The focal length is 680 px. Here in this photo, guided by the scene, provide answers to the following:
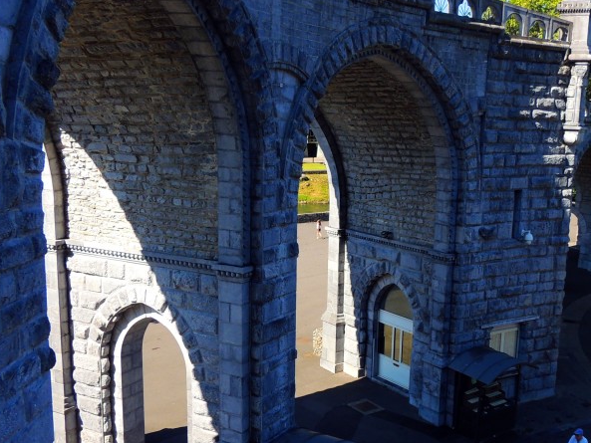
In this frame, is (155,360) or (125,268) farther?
(155,360)

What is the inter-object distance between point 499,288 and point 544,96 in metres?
4.56

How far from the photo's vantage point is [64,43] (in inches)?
397

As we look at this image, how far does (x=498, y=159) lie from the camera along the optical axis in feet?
48.9

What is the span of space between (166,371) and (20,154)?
12.8 meters

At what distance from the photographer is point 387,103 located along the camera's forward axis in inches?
583

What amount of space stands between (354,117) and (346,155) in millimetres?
1482

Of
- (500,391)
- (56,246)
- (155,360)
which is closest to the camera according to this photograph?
(56,246)

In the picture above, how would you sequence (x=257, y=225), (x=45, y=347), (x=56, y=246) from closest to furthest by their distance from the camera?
1. (x=45, y=347)
2. (x=257, y=225)
3. (x=56, y=246)

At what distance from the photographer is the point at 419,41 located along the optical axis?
13.1 m

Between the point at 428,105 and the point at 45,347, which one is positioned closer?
the point at 45,347

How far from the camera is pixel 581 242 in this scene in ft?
104

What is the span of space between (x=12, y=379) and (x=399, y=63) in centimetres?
950

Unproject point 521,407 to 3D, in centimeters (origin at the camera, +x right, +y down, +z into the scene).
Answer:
(555, 458, 1615)

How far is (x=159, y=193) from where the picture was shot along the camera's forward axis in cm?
1128

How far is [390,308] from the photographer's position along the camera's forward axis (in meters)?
17.4

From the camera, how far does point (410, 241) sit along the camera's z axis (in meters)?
16.0

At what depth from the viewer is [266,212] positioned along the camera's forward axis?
1039cm

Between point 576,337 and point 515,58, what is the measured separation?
10.7 meters

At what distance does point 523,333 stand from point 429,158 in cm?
501

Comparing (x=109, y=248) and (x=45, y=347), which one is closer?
(x=45, y=347)

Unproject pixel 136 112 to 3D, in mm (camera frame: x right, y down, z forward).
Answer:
(-2430, -1659, 10813)

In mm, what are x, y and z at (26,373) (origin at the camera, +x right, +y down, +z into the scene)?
(-2434, 1393, 6363)
